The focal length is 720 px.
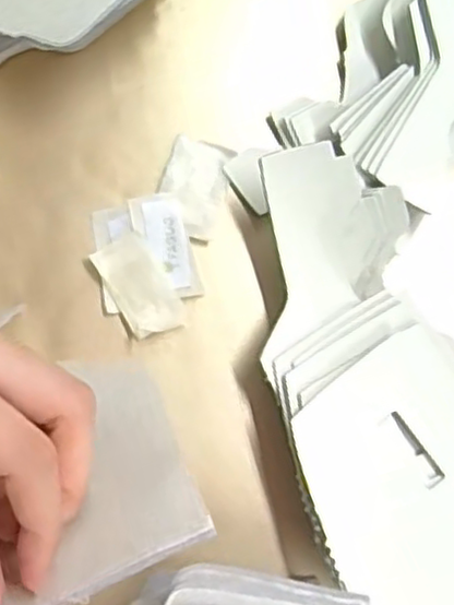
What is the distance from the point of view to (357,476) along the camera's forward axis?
0.344m

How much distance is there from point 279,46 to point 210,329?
0.537 ft

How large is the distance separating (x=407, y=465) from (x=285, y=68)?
21.2cm

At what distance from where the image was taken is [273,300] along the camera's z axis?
36.8cm

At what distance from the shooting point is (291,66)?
15.64 inches

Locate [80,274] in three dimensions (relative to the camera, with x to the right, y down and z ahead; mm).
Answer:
(-76, -15, 369)

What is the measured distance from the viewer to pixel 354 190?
36.3 cm

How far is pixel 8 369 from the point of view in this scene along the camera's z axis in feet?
0.699

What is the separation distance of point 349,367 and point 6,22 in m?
0.233

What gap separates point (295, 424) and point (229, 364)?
5.2 centimetres

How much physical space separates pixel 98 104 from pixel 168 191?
0.064m

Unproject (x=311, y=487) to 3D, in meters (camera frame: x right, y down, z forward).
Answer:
(0.035, 0.078, 0.337)

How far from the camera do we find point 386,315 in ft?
1.176

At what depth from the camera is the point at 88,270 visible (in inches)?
14.53

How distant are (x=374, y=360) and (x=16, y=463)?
0.196 m

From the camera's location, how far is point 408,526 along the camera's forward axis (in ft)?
1.137

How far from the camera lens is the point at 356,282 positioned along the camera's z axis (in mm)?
369

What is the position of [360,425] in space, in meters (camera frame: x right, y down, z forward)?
(0.058, 0.053, 0.348)
